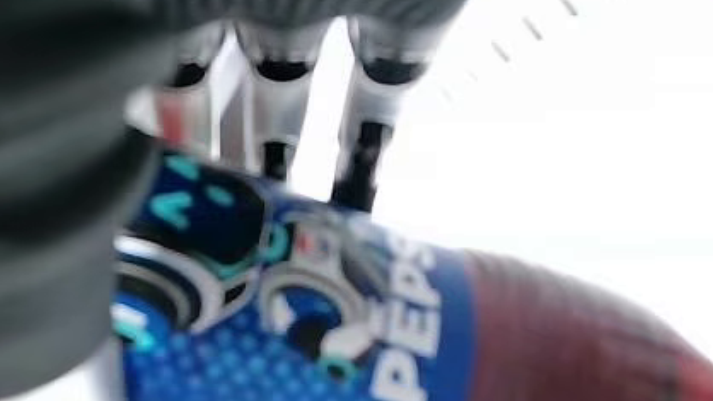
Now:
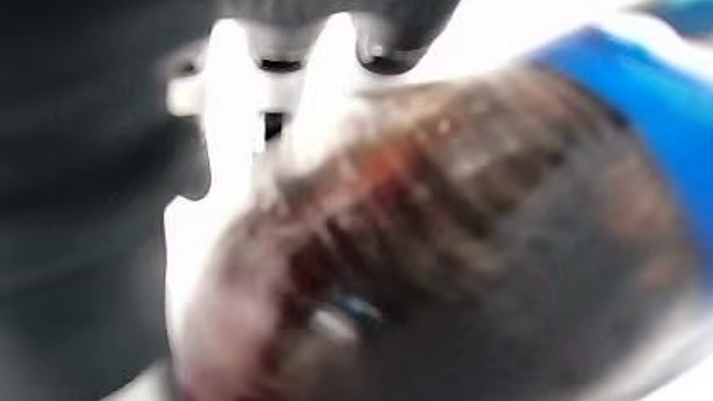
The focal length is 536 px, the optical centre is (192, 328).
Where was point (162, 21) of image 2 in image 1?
on the gripper
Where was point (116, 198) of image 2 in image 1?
on the gripper
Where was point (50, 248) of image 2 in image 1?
on the gripper
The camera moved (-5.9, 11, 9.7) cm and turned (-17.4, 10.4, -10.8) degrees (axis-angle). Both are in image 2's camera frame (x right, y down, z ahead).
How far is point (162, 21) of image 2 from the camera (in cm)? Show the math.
In image 1: it moves with the camera, so can't triangulate
Depth ≈ 5.3 cm
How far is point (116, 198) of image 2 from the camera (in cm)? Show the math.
In image 1: it moves with the camera, so can't triangulate
Depth ≈ 6.2 cm
